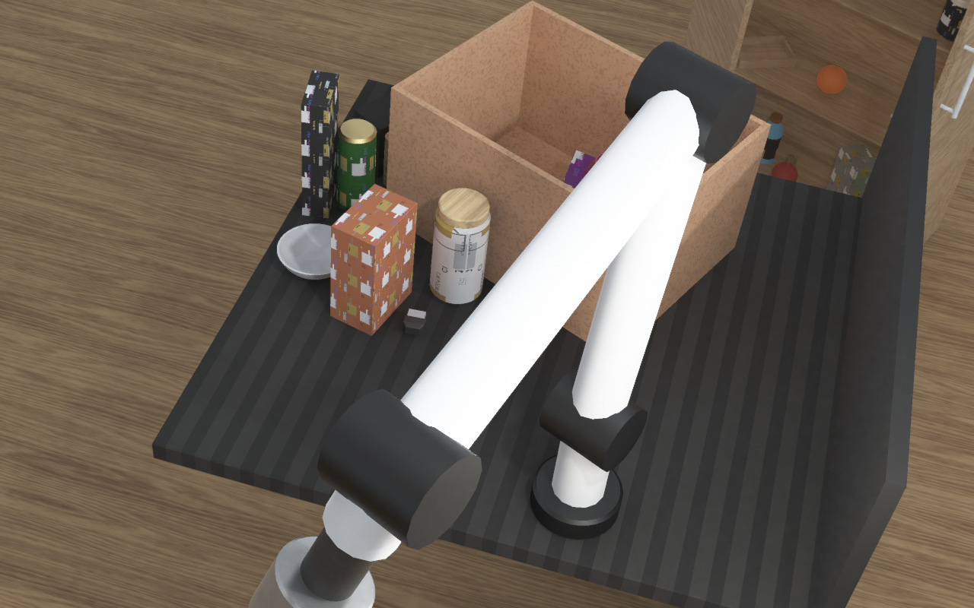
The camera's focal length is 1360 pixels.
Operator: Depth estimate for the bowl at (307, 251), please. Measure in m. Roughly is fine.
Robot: Approximately 1.8 metres.
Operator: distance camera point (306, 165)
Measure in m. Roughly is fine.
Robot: 1.8 metres from the camera.
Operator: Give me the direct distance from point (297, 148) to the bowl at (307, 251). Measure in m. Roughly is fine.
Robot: Straight line: 1.5 metres.
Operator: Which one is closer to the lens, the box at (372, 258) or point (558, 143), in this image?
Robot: I'd say the box at (372, 258).
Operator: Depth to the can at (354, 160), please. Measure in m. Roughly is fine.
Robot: Estimated at 1.8 metres.
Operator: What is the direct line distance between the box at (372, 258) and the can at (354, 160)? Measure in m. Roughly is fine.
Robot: roughly 0.2 metres
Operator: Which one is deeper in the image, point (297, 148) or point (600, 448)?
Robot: That's point (297, 148).
